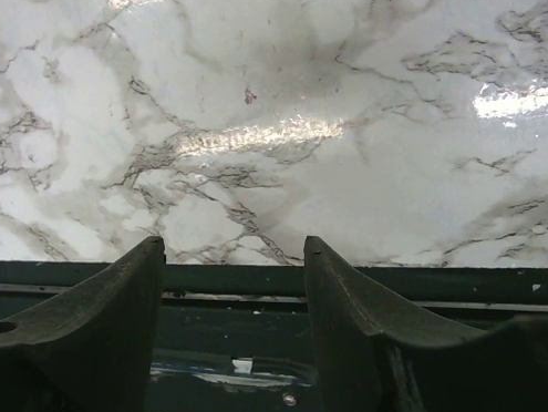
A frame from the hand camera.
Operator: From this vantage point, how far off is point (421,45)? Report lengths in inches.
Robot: From the lens, point (421,45) is about 8.0 in away.
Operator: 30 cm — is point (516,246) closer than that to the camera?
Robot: yep
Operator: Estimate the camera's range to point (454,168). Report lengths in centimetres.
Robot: Point (454,168) sits 22.4 cm from the camera.
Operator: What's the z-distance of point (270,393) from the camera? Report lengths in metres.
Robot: The camera is separated from point (270,393) by 0.331 m.
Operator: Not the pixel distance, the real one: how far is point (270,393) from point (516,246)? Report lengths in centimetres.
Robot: The actual distance between point (270,393) and point (516,246) is close to 20.2 cm.
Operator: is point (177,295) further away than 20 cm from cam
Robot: yep
